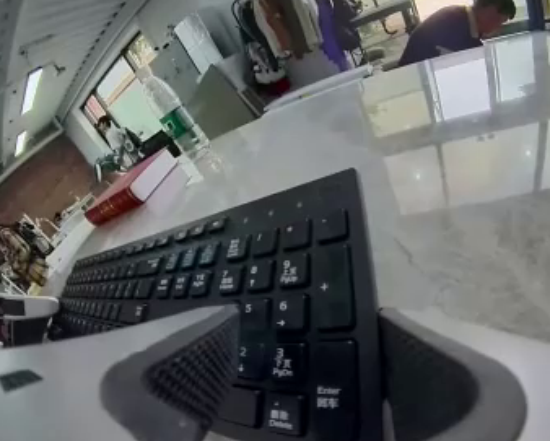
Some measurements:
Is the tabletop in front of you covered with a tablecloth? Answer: No, it's bare.
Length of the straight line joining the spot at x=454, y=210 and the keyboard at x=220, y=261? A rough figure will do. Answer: 6 in
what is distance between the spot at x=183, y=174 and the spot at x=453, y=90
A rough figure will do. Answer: 19 in
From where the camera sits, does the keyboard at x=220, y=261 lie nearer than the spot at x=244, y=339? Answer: No
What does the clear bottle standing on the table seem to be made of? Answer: It seems to be made of thin, transparent plastic.
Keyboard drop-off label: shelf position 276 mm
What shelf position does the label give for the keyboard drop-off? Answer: 276 mm
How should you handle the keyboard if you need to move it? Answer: Grip it gently by its edge and avoid pressing down on the keys.
